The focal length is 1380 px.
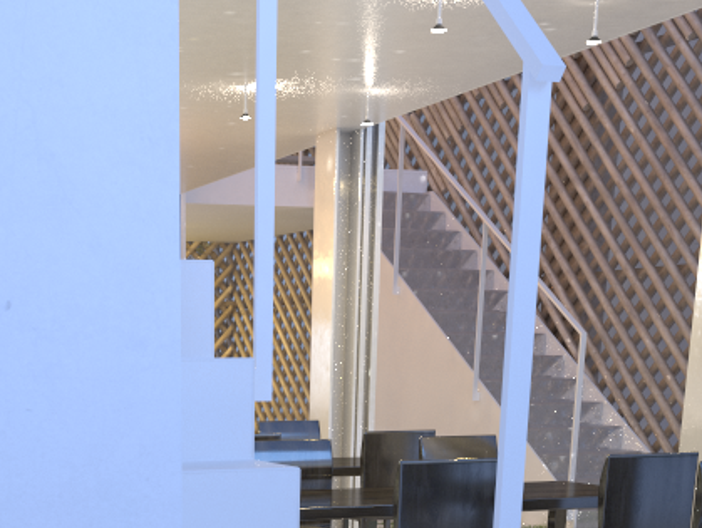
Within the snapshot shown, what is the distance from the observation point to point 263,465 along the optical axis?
1.27 metres

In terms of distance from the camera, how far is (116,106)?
39 cm

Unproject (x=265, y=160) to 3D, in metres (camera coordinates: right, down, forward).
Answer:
(-0.08, -0.09, 1.38)

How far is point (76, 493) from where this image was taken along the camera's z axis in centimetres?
38

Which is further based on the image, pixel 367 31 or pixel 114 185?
pixel 367 31

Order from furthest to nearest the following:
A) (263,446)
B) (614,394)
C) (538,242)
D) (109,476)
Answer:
(614,394) > (263,446) > (538,242) > (109,476)

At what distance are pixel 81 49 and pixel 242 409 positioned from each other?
3.17 ft

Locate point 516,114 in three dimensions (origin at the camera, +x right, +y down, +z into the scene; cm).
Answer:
(66, -54, 646)

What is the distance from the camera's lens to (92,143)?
391 millimetres

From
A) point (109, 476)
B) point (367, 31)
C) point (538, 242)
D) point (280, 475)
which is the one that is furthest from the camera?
point (367, 31)

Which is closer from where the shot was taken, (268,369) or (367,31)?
(268,369)

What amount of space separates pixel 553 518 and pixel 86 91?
2.88m

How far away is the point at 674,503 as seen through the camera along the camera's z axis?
104 inches

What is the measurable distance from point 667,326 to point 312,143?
165 cm

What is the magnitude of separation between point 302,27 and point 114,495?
2.94 metres

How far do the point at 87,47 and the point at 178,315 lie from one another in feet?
0.22

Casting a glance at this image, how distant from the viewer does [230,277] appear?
8.67 metres

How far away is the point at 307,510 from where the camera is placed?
2567 millimetres

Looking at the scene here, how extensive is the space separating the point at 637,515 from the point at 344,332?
6.90 feet

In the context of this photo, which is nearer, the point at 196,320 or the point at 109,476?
the point at 109,476

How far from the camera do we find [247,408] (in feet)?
4.41

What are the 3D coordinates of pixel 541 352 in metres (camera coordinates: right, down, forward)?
(0.79, 0.36, 6.10)

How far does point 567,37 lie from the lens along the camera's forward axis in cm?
345
